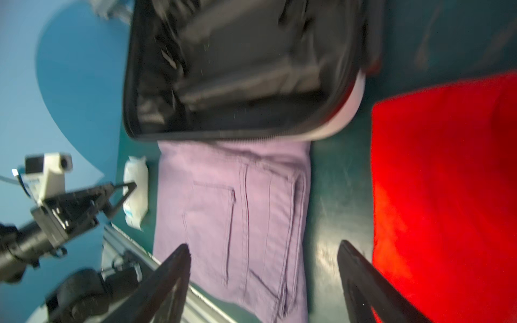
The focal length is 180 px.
[request] How far to the left or right of where the gripper is pointing is the stitched pocket at (209, 213)? No need to be exact.
[reply] left 8 cm
[request] How deep is the stitched pocket at (209, 213) relative to the fingertips, in the gripper's pointing direction? No need to be exact.
[reply] about 16 cm
